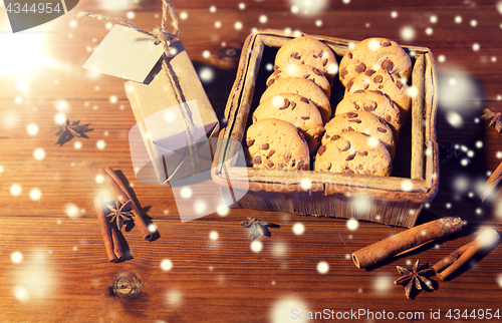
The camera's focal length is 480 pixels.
<question>Distance of the cinnamon stick near (406, 241) from the lens?
Options: 1898mm | 1139mm | 410mm | 684mm</question>
<answer>410mm</answer>
<question>What's the depth to the oat cookie near (353, 155)?
Options: 398mm | 227mm</question>
<answer>398mm</answer>
<question>Which is farther away in this picture, the paper gift tag near (126, 54) or the star anise near (413, 278)?
Options: the paper gift tag | the star anise</question>
<answer>the paper gift tag</answer>
<question>What distance separates the oat cookie near (353, 155) from the star anise near (413, 278)?
Options: 114mm | 38mm | 66mm</question>
<answer>114mm</answer>
<question>Estimate the distance between the camera and the wooden crate near (320, 185).
Options: 205mm | 710mm | 110mm | 381mm</question>
<answer>381mm</answer>
